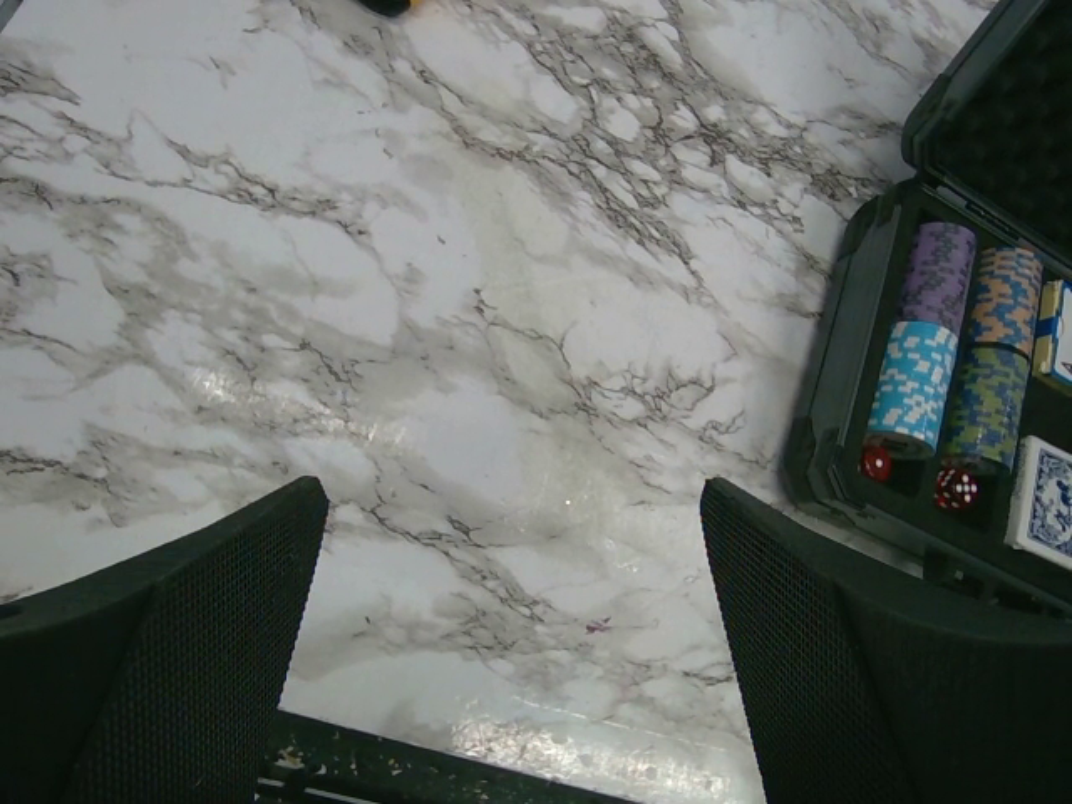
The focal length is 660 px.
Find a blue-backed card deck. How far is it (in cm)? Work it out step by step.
Location: (1041, 515)
Endpoints: (1039, 439), (1039, 555)
Apparent span = 555 - 439 = 116 px
Physical span ~ 6.6 cm
Depth = focal length * physical span / apparent span = 660 * 6.6 / 116 = 37.6 cm
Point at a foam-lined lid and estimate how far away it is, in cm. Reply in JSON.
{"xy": [989, 133], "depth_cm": 39.6}
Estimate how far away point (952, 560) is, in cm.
35.2
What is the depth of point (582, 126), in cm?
38.7
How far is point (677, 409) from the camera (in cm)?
37.4
